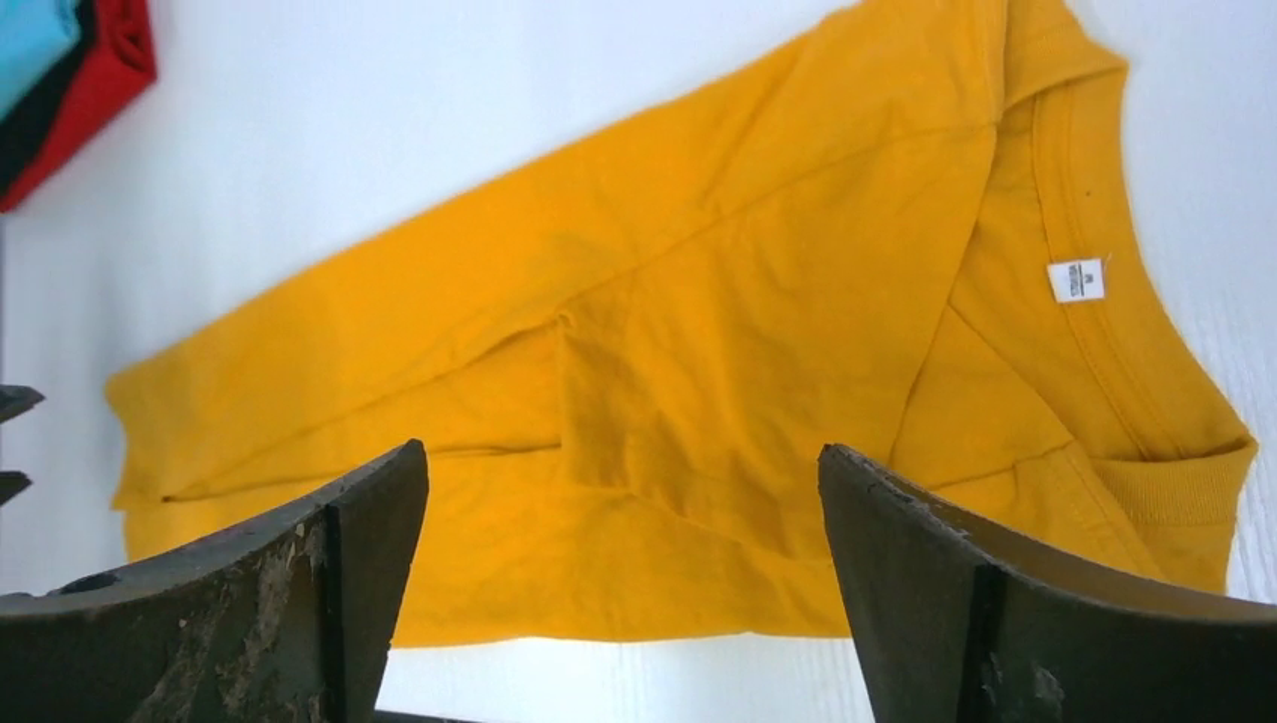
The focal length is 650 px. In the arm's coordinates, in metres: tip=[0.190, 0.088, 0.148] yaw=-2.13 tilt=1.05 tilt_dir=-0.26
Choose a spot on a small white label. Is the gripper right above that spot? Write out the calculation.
Small white label: at (1077, 280)
Going straight down, the gripper lands at: (779, 447)
Error right in the image ≈ 0.108 m
Error up in the image ≈ 0.058 m
Image right, in the arm's axes = (cos(yaw), sin(yaw)) = (cos(-2.13), sin(-2.13)) = (-0.531, -0.848)
Image up, in the arm's axes = (-sin(yaw), cos(yaw)) = (0.848, -0.531)
Move = error right × image right + error up × image up = 0.108 × (-0.531, -0.848) + 0.058 × (0.848, -0.531) = (-0.008, -0.122) m
New position = tip + move = (0.190, 0.088) + (-0.008, -0.122) = (0.182, -0.034) m
Length of the move = √((-0.008)² + (-0.122)²) = 0.122 m
Lined up (within 0.02 m)? 0.122 ≥ 0.02, so no
